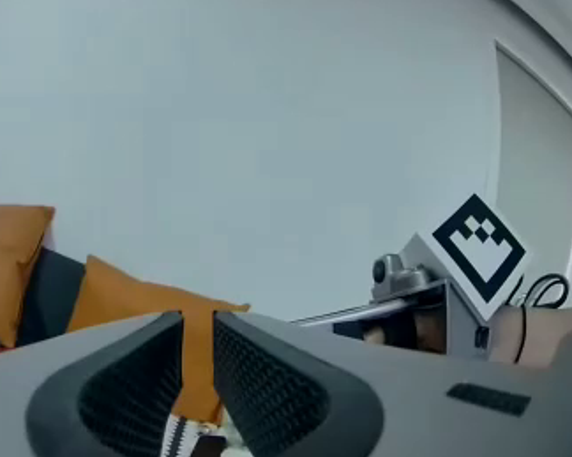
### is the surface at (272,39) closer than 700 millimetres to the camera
No.

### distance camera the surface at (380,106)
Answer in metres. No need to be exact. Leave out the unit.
1.07

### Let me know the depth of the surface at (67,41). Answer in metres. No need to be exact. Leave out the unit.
0.69

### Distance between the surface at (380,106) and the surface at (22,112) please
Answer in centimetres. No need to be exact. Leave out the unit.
152

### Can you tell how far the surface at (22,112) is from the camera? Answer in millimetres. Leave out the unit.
664

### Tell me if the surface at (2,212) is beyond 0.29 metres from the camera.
Yes.

